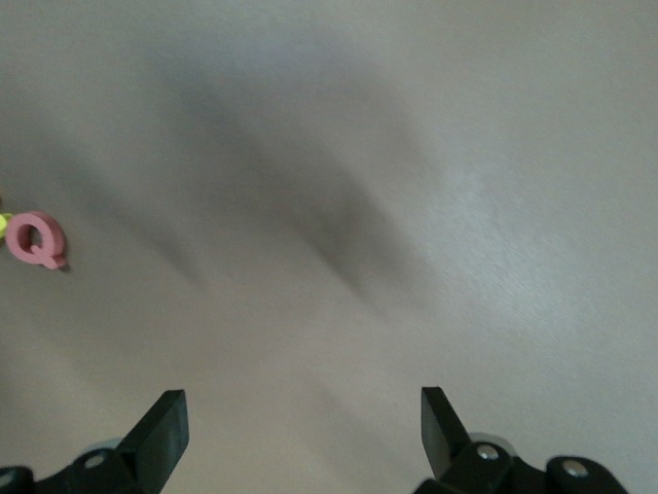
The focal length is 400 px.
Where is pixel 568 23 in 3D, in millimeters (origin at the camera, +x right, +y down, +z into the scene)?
(116, -111, 194)

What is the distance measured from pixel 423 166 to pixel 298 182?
69 millimetres

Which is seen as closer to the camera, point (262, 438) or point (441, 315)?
point (441, 315)

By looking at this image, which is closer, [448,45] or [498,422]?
[448,45]

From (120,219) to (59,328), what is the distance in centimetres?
9.2

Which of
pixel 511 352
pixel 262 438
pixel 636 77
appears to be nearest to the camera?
pixel 636 77

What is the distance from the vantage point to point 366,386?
9.79 inches

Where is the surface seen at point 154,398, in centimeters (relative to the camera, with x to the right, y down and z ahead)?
(-12.0, 10.2, 26.8)

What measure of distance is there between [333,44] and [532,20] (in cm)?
9.9

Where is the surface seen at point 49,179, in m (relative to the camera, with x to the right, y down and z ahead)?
(-0.173, -0.042, 0.242)

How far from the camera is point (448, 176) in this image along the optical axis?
8.48 inches

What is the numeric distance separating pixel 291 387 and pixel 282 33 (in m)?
0.21

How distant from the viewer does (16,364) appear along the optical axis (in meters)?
0.28

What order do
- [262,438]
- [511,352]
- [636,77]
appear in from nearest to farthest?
[636,77] → [511,352] → [262,438]

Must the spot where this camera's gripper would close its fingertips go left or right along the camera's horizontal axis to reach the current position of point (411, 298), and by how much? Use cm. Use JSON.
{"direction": "right", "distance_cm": 5.8}

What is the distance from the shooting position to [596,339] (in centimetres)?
22.6

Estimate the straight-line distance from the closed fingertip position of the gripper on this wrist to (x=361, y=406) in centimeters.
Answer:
10.2

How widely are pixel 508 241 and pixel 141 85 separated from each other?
22.3cm

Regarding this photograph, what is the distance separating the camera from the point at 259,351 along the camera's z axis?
0.25m

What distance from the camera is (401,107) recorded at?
0.691ft

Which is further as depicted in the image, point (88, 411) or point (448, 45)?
point (88, 411)

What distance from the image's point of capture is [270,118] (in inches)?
8.63

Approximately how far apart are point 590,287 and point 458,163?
0.335 ft

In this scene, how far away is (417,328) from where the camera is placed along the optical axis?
0.24 meters

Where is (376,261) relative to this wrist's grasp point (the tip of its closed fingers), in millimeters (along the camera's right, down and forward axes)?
(37, -52, 67)

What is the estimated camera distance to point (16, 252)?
24.7 cm

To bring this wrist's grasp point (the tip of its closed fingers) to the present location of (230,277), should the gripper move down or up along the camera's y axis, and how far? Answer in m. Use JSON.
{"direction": "up", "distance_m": 0.042}
